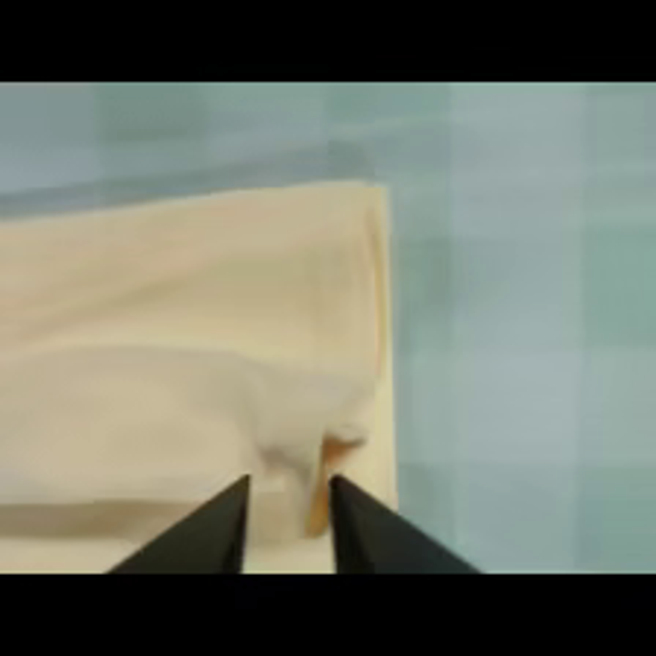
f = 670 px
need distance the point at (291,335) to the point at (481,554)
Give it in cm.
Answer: 10.3cm.
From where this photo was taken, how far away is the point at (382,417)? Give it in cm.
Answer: 23.2cm.
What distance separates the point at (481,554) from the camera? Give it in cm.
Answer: 23.7cm.
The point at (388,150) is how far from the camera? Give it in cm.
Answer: 21.3cm.
